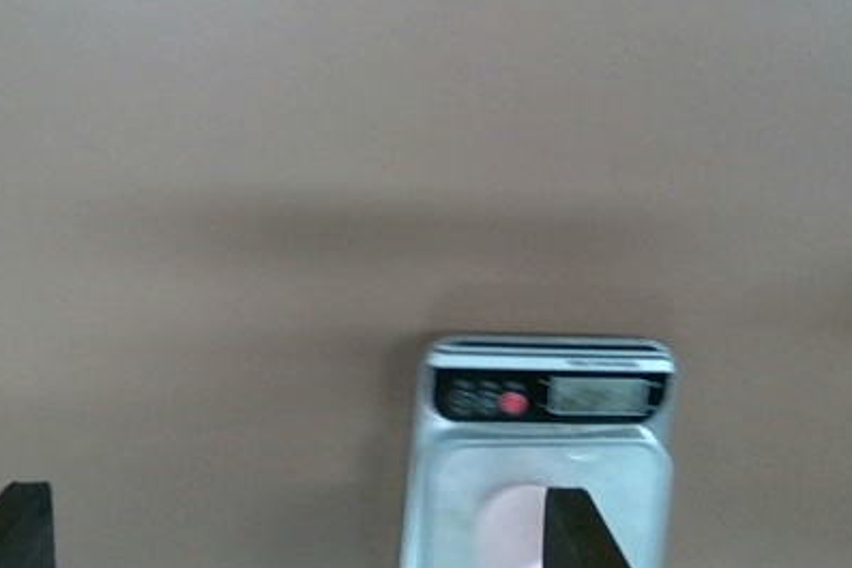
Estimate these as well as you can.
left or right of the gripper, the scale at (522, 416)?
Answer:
Right.
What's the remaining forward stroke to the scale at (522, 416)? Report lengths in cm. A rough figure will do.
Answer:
29 cm.
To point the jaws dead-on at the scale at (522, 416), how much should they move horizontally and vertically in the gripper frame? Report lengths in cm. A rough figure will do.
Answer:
10 cm to the right, 9 cm down.
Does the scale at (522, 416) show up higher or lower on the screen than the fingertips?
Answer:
Higher.
